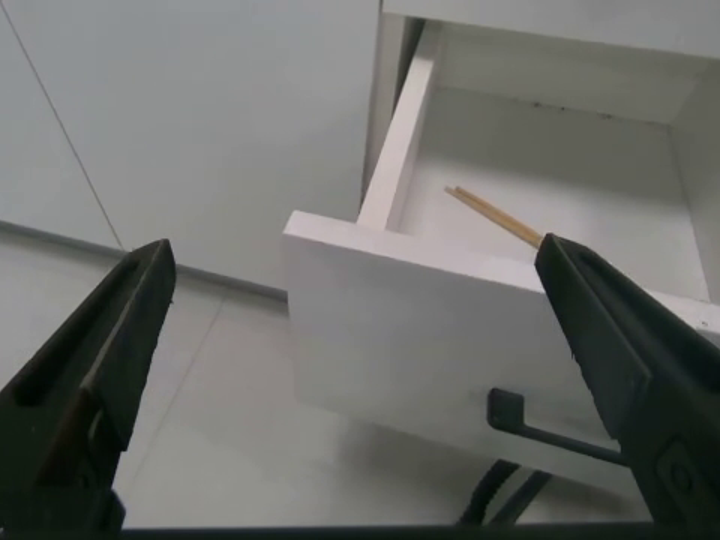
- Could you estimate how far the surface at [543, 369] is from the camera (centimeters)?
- about 28.7 centimeters
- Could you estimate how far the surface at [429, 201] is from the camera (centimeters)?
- about 50.5 centimeters
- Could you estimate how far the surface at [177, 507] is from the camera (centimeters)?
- about 61.1 centimeters
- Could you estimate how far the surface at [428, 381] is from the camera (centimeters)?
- about 32.9 centimeters
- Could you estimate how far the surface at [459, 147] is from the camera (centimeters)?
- about 56.2 centimeters
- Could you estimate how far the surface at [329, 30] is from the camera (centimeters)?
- about 41.1 centimeters
